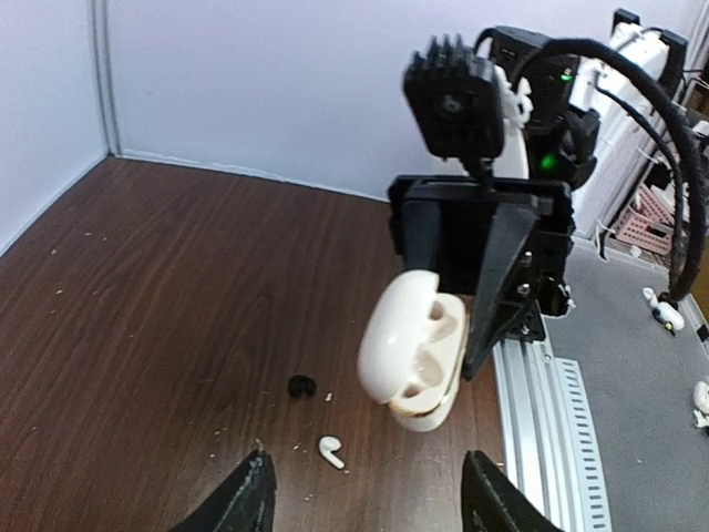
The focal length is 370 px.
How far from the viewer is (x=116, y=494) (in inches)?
9.15

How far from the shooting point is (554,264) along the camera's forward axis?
7.32 inches

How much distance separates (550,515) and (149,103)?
2.837 ft

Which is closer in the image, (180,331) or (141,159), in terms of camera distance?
(180,331)

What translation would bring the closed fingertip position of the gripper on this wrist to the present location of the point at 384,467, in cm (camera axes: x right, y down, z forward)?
(1.8, 11.7, 21.3)

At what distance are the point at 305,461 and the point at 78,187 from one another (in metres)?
0.59

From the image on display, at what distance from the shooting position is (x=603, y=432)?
358 mm

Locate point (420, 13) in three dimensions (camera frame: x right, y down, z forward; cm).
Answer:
(8.3, -38.8, 45.3)

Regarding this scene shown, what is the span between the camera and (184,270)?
427 mm

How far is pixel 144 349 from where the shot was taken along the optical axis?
0.34 m

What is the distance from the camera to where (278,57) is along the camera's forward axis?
516 millimetres

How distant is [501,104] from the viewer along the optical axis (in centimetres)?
12.4

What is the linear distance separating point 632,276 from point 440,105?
0.70m

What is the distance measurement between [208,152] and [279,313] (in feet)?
1.35

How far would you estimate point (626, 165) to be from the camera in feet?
1.83

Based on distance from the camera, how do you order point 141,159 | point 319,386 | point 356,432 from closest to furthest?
point 356,432 < point 319,386 < point 141,159

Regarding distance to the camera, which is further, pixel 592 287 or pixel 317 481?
pixel 592 287

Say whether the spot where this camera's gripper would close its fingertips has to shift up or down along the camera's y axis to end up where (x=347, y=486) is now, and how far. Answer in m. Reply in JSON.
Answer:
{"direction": "down", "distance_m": 0.127}

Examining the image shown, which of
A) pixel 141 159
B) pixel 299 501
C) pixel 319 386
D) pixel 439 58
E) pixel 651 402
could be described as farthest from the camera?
pixel 141 159

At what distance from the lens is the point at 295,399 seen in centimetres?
34.0

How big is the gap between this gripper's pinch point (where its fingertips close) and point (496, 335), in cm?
10.0

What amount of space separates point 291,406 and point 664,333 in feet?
2.04

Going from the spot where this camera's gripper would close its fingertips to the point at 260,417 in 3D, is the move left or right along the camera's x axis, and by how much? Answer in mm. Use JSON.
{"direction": "left", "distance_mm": 96}

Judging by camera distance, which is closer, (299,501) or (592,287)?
(299,501)

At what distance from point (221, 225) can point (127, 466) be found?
1.121 feet

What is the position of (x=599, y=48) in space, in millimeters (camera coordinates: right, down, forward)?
(78, -76, 90)

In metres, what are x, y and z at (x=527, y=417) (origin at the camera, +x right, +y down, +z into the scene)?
(0.180, 0.154, 0.365)
